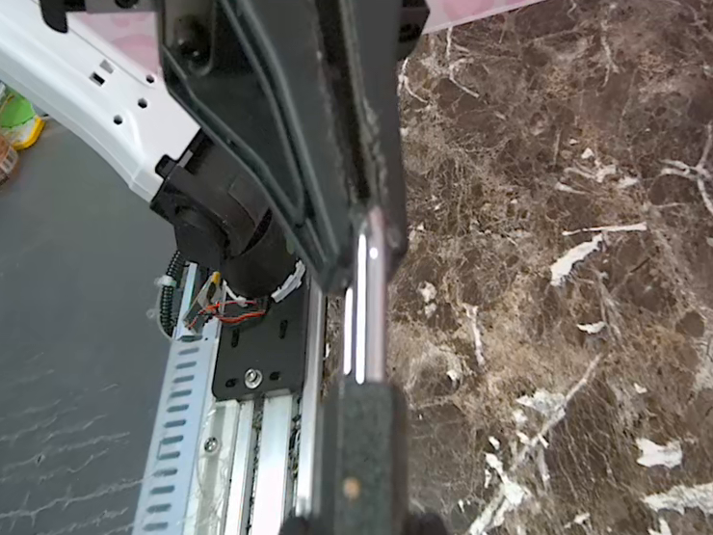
> How far away from the viewer does the spot at (45, 364) sit?
568 millimeters
> How far away from the viewer does the spot at (655, 397) sit?
394 millimeters
> How far away from the viewer does the black padlock seen at (356, 482) sit?
86 millimeters
> How far away from the viewer does the spot at (329, 118) sit?
107 millimeters
